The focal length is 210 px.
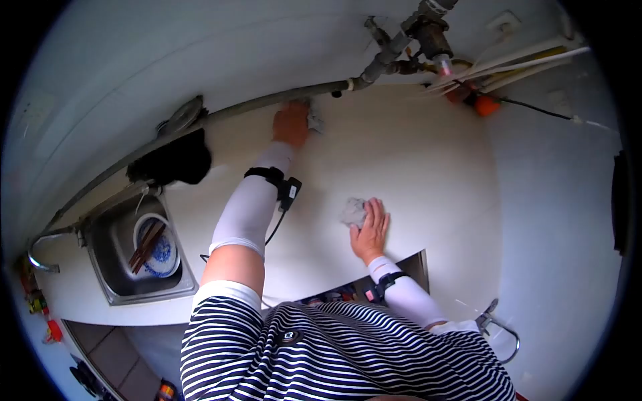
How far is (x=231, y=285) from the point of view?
0.707ft

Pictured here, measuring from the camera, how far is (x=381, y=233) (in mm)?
527

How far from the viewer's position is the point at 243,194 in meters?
0.325

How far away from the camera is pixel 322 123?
0.500 meters

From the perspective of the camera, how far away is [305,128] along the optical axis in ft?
1.554

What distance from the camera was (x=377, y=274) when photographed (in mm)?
458

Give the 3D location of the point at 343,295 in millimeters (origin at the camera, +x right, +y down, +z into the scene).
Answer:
(110, 350, 715)

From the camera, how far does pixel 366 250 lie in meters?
0.513

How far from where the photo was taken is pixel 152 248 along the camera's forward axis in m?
0.578

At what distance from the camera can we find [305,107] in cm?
46.9

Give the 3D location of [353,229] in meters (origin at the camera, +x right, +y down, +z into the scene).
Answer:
(0.102, 0.070, 0.524)
